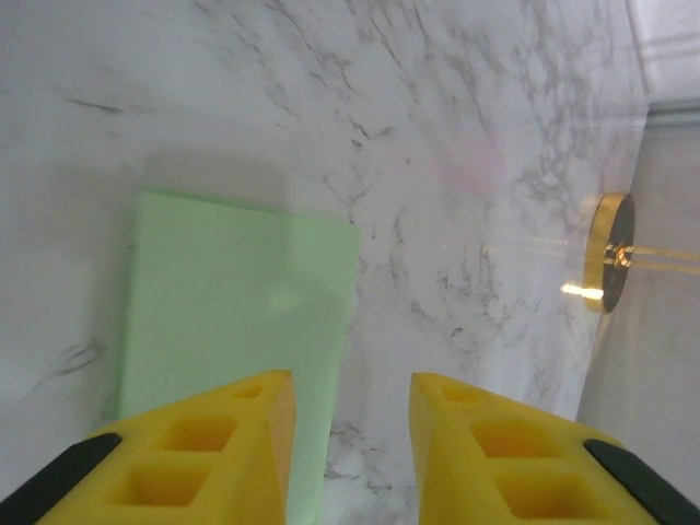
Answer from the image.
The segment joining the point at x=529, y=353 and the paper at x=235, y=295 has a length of 337 mm.
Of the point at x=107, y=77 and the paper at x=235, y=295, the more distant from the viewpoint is the paper at x=235, y=295.
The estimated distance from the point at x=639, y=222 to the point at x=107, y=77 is 725 mm.
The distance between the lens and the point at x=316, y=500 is 207 mm.
